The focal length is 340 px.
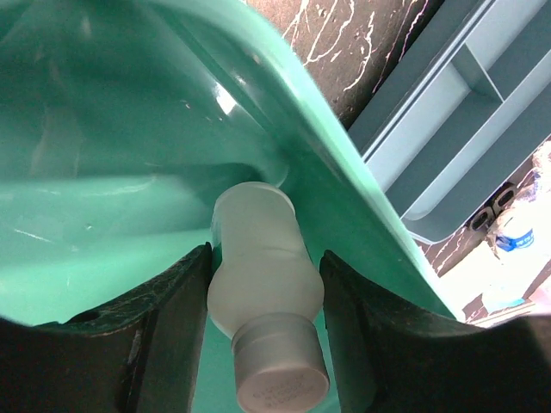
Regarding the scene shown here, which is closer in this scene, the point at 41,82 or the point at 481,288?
the point at 41,82

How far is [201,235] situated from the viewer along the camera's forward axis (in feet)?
0.679

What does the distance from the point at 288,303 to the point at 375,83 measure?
0.146 m

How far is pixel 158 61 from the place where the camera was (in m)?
0.139

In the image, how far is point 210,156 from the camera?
0.176 meters

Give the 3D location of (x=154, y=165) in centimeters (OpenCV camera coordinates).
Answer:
(-5.7, -2.1, 16.7)

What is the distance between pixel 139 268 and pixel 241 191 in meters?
0.091

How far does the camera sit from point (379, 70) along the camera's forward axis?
0.190 m

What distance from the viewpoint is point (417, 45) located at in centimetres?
18.1

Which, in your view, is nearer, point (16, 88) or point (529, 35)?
point (16, 88)

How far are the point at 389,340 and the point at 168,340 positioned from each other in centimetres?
5.0

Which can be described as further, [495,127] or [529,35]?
[495,127]

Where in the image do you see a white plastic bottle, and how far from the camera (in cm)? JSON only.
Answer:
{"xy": [258, 268], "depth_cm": 11.2}

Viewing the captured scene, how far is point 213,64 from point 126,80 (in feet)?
0.121

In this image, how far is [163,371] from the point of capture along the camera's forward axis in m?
0.075

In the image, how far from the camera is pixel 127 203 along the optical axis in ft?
0.569

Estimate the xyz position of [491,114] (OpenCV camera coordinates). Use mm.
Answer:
(144, -61, 217)

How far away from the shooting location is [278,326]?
100 millimetres
